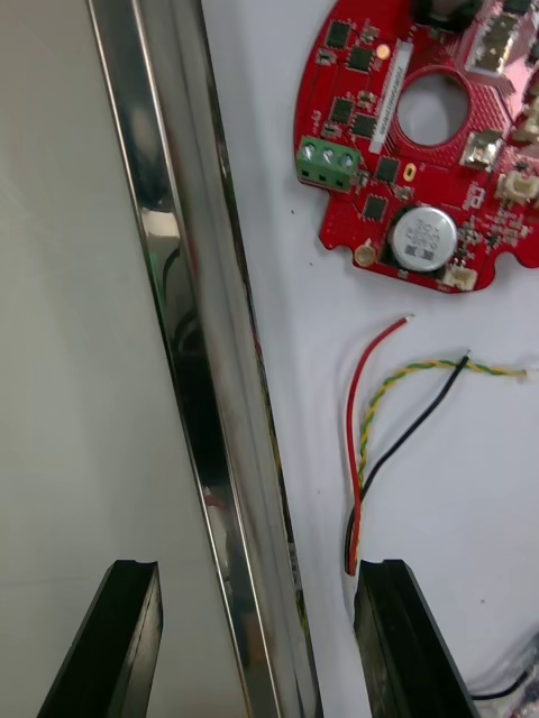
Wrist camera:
### How far is the table at (67, 337) from where the picture was taken? A rough figure will do.
0.15 metres, roughly.

### Judging from the image, how far is the metal tray at (208, 369) from the spot at pixel (241, 559)? A rough figure will do.
Close to 0.06 metres.

### When you look at this picture and think about how far things are from the camera, which would you say is nearer, the spot at pixel (125, 522) or the metal tray at (208, 369)?
The metal tray at (208, 369) is closest.

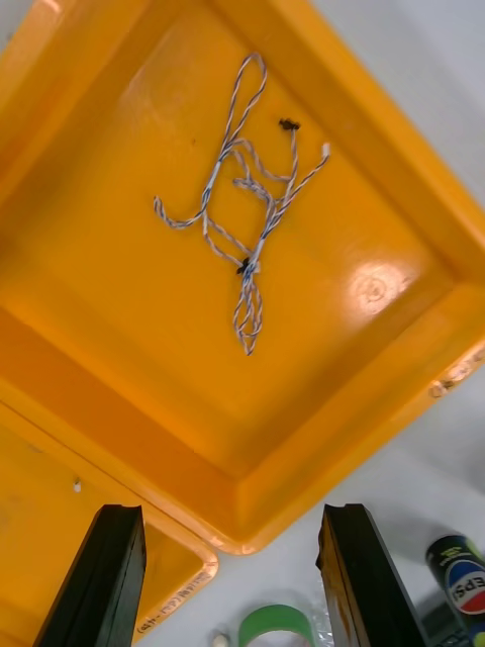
### How far is the green tape roll at (278, 619) from where the picture was taken? A rough figure will do.
0.42 metres, roughly.

### Judging from the image, how far is the green tape roll at (278, 619) from the spot at pixel (258, 530)? A rough figure will do.
Close to 0.18 metres.

### When you look at this picture and think about how far things are from the camera, which would you say is nearer, the spot at pixel (237, 630) or the spot at pixel (258, 530)?
The spot at pixel (258, 530) is closest.

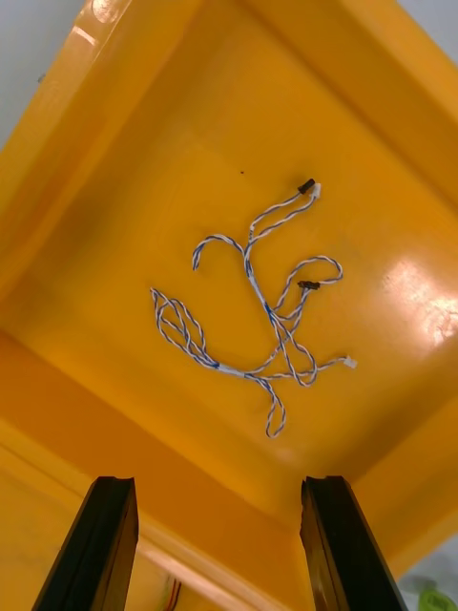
### How far is the spot at pixel (223, 184) from where the picture was taken? A rough figure will do.
0.24 metres, roughly.

### Judging from the image, how far is the spot at pixel (401, 328) from the spot at pixel (168, 215)? A rough figure will do.
Close to 0.18 metres.

### When you look at this picture and think about how far things are from the camera, which would you say is nearer, the spot at pixel (92, 122) or the spot at pixel (354, 472)?
The spot at pixel (92, 122) is closest.

